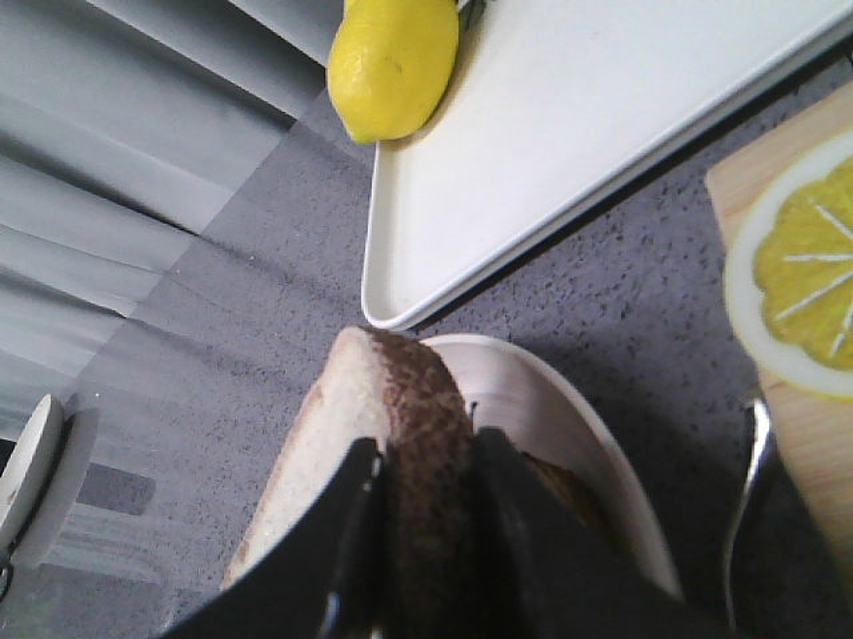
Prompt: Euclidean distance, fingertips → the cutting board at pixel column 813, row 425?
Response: roughly 7.3 cm

